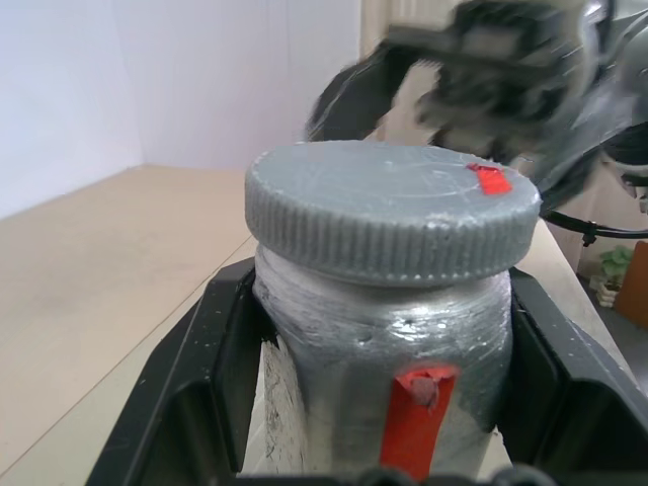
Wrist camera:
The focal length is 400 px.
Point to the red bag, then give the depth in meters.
I don't see a red bag.
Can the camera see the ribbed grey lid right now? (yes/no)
yes
